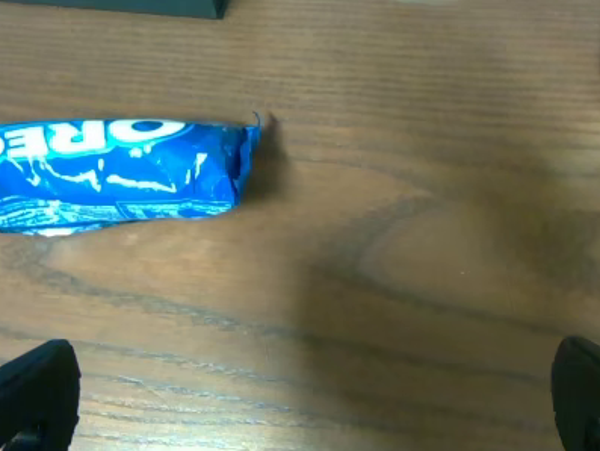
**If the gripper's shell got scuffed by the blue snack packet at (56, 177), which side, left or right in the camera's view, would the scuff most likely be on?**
left

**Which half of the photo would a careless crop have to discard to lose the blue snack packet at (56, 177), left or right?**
left

